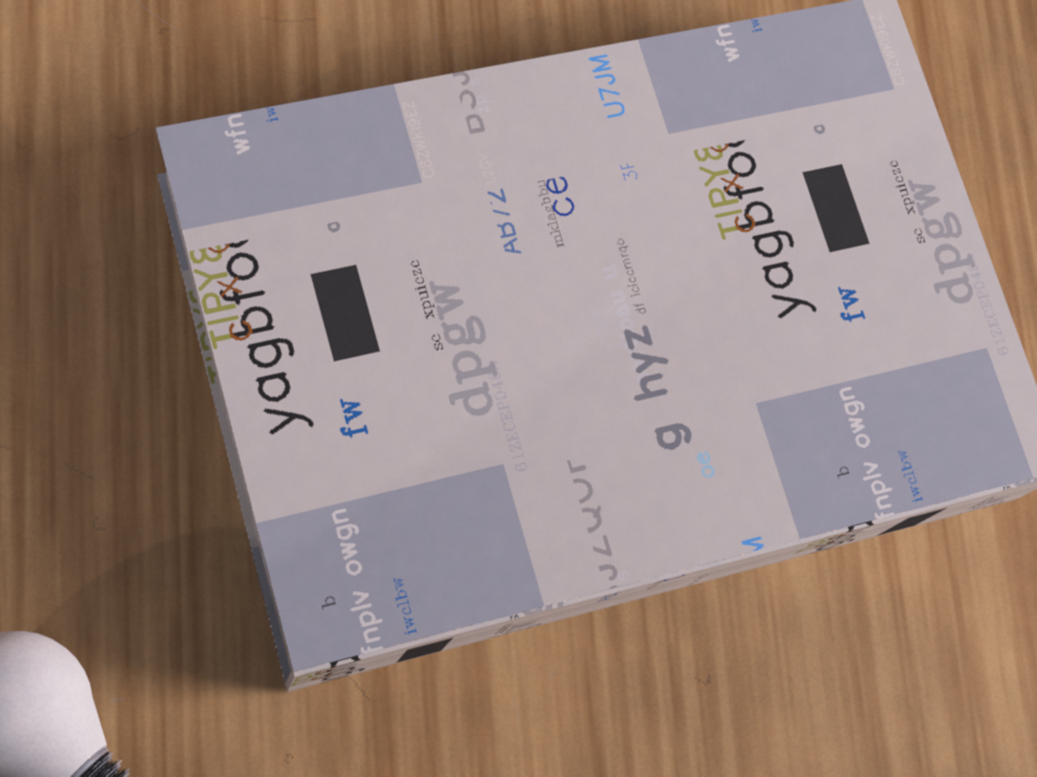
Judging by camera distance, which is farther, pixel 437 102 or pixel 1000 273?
pixel 1000 273

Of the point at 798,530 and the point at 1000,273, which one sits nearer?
the point at 798,530

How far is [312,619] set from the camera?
41.2 cm

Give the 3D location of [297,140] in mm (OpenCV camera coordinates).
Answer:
(-54, -61, 445)

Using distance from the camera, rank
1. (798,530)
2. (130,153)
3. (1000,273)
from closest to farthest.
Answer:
(798,530) → (130,153) → (1000,273)

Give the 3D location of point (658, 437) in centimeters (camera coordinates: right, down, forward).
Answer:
(3.4, 1.2, 44.0)

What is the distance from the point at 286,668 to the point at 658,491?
3.93 inches

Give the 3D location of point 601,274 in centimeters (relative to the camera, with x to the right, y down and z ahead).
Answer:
(2.1, -2.9, 44.9)

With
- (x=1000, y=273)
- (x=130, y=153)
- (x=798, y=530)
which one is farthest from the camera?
(x=1000, y=273)

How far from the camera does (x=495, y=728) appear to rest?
0.443m

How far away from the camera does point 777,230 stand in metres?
0.462

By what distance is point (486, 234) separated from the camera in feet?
1.466

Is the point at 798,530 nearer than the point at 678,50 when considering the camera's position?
Yes

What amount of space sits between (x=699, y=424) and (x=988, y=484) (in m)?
0.075

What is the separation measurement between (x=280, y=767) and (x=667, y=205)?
16.9 cm

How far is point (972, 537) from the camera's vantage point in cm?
48.0

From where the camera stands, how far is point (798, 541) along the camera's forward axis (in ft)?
1.443

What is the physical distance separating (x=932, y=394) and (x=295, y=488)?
0.162 m

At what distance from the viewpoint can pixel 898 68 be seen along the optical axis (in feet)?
1.580

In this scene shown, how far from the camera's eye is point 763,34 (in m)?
0.477

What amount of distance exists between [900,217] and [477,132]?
0.112 meters

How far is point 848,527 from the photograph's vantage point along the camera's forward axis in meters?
0.443

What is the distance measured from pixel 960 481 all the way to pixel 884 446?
0.021 meters
